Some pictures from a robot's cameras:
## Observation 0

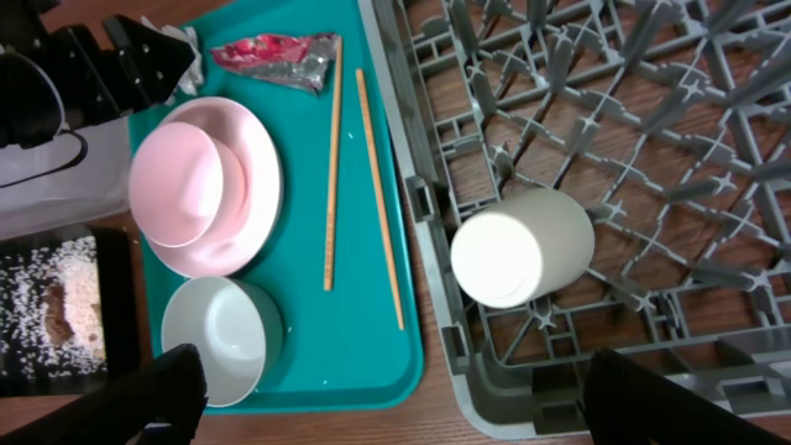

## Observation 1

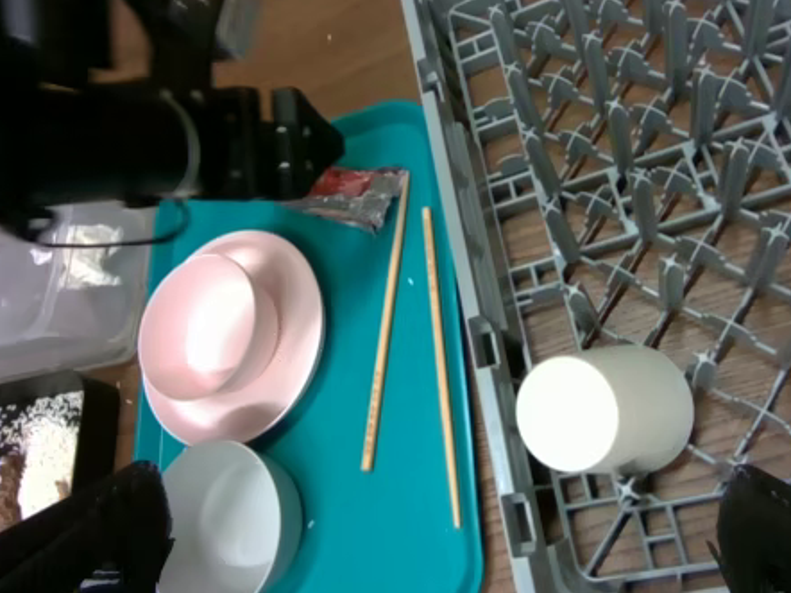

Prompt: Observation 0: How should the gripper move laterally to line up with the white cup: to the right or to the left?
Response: right

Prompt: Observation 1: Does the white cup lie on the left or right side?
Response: right

